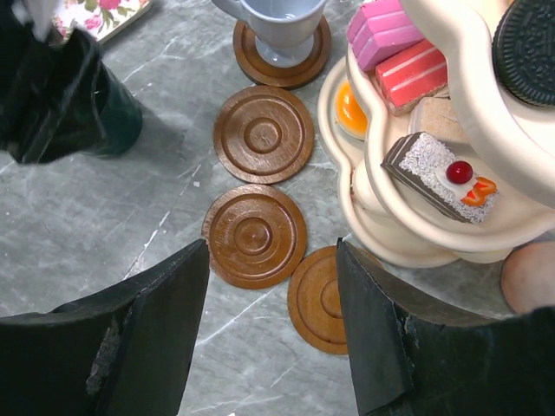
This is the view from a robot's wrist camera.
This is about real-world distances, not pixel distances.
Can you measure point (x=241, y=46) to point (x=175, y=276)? Roughly 0.339 meters in a straight line.
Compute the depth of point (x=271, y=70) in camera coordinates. 0.374 meters from the camera.
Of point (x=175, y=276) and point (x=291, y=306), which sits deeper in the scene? Point (x=291, y=306) sits farther back.
